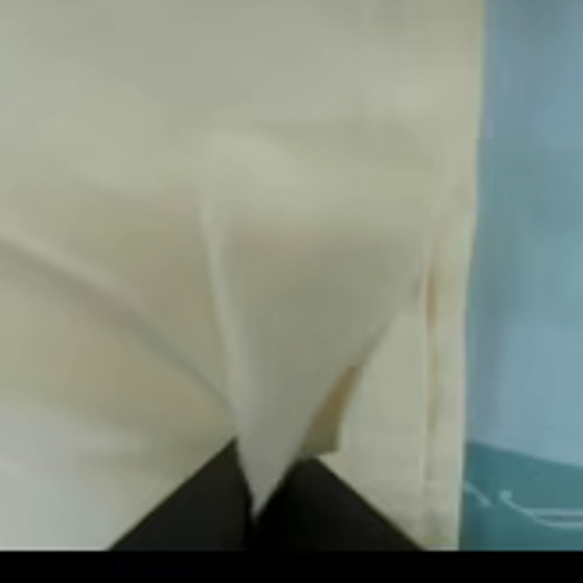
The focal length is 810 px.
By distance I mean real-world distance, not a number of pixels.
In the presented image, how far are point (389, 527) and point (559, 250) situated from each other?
7.7 cm

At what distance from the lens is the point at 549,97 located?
0.163 metres

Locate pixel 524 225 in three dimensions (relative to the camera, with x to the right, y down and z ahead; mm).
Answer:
(51, -14, 182)

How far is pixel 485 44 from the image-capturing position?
0.164 m

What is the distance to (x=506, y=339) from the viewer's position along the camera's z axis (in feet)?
0.654

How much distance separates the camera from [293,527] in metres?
0.152

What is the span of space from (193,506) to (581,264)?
0.326 ft

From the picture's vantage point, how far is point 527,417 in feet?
0.688

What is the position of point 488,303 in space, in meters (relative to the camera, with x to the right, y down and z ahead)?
(0.047, 0.003, 0.196)

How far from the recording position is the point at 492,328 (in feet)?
0.654

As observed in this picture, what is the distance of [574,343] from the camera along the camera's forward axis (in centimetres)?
19.4

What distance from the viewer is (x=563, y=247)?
181 mm

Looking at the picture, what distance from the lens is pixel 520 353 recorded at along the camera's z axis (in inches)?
7.89

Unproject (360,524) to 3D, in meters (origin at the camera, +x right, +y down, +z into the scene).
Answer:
(0.012, 0.040, 0.141)

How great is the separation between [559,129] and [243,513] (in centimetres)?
9.9

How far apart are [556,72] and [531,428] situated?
0.306 ft

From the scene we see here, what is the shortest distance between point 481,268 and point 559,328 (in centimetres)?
2.3
